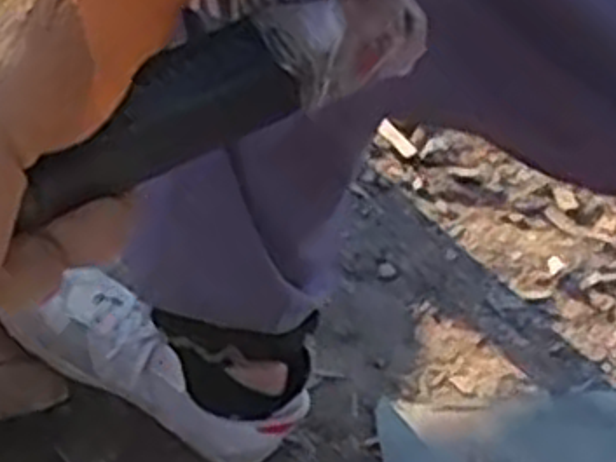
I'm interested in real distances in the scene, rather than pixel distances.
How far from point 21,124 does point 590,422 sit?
0.717 m

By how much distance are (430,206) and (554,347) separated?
0.624 feet

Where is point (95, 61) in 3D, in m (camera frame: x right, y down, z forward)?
(-0.061, -0.049, 0.319)

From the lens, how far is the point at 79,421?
898 millimetres

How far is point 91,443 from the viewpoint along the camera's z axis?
90.0cm

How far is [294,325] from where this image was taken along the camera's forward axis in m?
0.763

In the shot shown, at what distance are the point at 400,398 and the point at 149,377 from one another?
0.229m

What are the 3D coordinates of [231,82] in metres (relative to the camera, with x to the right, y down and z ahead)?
(-0.025, -0.047, 0.355)

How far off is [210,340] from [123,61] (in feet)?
1.430

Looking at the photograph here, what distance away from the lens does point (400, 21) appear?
0.378 metres

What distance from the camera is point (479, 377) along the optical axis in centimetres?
95.9

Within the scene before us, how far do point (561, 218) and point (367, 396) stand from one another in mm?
279

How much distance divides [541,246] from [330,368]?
244mm

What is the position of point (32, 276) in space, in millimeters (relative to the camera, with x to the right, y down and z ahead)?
(-83, 13, 327)

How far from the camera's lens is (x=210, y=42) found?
1.192 ft

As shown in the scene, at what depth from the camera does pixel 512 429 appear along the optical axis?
36.38 inches

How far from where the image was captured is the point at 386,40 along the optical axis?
0.378 m

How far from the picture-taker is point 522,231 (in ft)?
3.547
